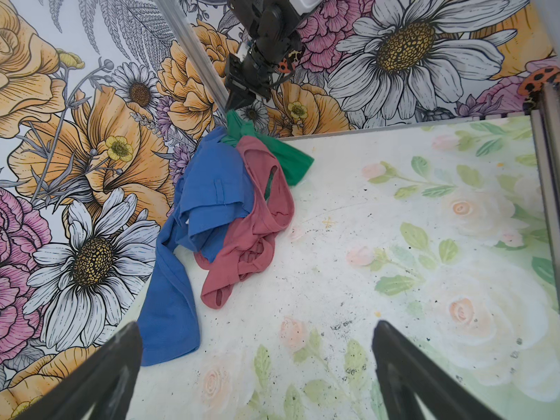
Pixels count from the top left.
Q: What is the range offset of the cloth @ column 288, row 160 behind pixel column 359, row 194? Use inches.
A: 3.9
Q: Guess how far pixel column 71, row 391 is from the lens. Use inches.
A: 2.3
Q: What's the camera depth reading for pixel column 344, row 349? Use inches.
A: 13.3
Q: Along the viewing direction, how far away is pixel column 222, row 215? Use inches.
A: 18.0
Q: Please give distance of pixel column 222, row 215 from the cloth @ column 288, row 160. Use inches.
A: 8.7
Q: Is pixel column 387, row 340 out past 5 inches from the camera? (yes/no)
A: no
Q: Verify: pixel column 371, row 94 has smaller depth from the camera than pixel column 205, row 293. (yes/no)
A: no
